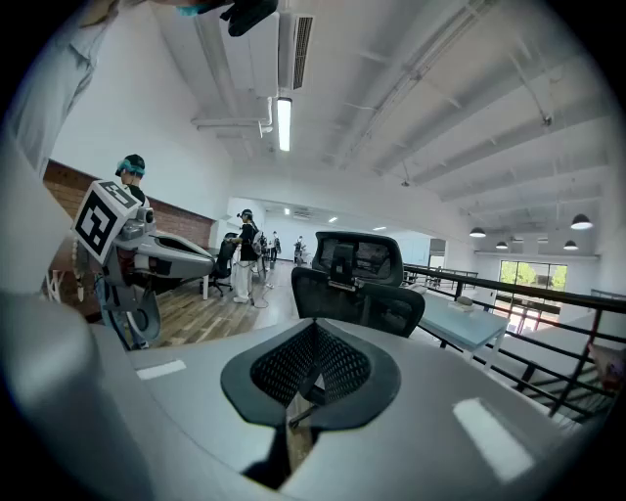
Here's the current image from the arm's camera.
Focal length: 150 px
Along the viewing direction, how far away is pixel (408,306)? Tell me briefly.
Roughly 1.3 ft from the viewpoint.
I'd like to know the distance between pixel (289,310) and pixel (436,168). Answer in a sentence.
They're about 15.5 ft apart.
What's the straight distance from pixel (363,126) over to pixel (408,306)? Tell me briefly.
Roughly 10.1 ft in a straight line.
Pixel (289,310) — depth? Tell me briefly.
Maybe 7.8 ft.
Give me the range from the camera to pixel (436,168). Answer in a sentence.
It's 9.3 ft away.
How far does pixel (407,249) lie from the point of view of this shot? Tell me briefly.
Estimated at 15.0 ft.
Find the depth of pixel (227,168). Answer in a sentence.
I'd say 10.2 ft.
